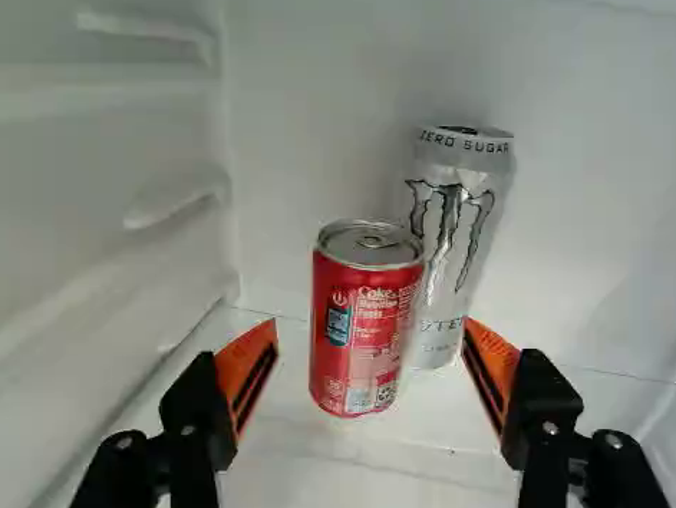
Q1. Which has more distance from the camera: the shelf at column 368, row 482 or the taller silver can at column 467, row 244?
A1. shelf

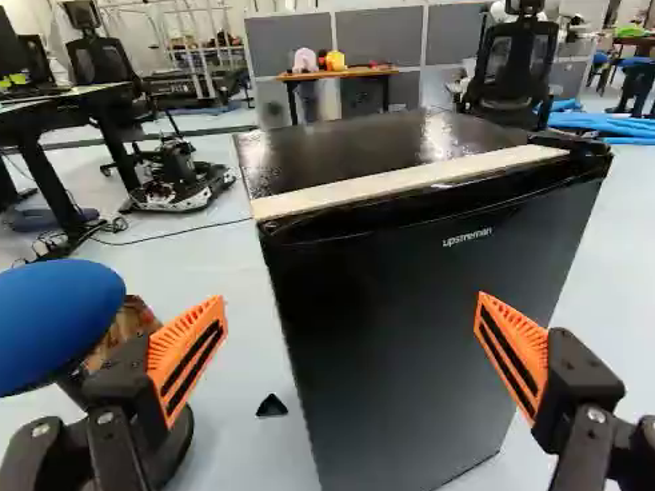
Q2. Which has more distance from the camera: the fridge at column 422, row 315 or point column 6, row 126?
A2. point column 6, row 126

